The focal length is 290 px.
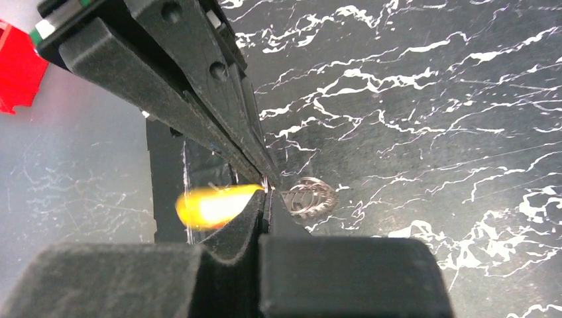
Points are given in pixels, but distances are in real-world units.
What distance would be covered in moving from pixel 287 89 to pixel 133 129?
0.25 metres

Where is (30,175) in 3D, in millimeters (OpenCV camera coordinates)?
(-422, 23, 477)

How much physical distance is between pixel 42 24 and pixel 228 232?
0.11 m

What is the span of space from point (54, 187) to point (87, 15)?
0.47 m

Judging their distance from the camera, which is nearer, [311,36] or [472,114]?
[472,114]

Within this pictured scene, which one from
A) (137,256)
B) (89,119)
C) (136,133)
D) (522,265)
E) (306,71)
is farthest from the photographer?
(89,119)

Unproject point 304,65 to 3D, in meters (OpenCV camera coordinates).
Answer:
(0.033, -0.138, 0.412)

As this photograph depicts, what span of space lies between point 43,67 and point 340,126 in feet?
1.85

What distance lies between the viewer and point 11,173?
0.49 meters

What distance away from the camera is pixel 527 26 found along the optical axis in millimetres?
354

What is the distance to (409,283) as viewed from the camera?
0.03 metres

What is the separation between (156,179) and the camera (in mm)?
414

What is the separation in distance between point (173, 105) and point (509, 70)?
15.65 inches

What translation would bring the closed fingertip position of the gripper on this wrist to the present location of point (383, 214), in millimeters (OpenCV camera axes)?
(126, 44, 183)

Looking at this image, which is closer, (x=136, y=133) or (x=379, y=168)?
(x=379, y=168)

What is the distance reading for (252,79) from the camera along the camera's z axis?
42.5 centimetres

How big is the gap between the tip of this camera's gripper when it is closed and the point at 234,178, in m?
0.24

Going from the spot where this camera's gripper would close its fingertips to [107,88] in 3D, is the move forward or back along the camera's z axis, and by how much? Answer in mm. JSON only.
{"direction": "back", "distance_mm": 33}

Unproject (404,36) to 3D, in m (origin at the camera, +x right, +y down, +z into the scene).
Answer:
(0.168, -0.171, 0.388)

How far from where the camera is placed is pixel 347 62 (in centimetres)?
39.7

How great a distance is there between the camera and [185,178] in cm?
40.2

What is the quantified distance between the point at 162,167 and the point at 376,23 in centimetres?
37.0

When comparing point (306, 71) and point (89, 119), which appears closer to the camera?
point (306, 71)

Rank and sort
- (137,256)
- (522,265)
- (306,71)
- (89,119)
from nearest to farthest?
(137,256) → (522,265) → (306,71) → (89,119)

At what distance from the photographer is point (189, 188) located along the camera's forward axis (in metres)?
0.40

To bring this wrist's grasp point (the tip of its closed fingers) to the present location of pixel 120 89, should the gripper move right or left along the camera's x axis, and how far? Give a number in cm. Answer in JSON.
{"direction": "left", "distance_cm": 5.9}

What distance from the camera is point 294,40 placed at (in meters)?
0.43
